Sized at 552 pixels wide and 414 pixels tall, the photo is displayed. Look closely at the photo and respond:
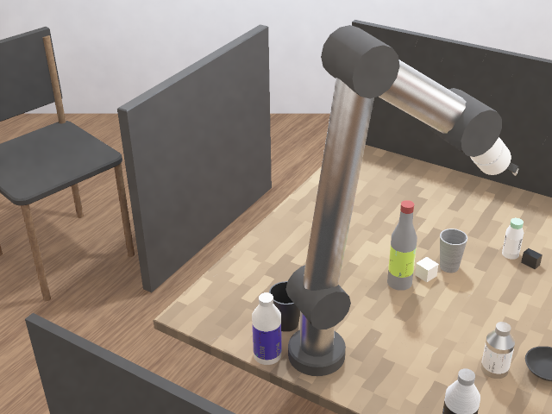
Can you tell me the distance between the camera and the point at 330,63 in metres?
1.320

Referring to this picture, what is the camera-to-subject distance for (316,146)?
149.88 inches

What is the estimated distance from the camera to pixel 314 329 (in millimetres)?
1585

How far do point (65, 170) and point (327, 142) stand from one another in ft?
5.308

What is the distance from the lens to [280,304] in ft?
5.521

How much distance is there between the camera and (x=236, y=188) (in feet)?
10.578

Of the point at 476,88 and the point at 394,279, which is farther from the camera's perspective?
the point at 476,88

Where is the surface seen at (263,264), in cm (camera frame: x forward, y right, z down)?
(194.4, -3.2, 14.5)

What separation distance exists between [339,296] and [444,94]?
44.6cm

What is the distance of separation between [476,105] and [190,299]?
2.709ft

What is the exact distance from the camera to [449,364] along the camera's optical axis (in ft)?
5.426

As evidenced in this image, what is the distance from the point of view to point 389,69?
4.257 ft

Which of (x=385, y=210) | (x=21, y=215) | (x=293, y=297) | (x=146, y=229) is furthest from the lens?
(x=21, y=215)

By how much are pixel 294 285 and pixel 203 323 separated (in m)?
0.303

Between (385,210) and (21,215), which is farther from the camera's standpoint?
(21,215)

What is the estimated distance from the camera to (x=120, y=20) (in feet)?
12.553

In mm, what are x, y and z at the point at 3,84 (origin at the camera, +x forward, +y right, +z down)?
(2828, -1001, -448)
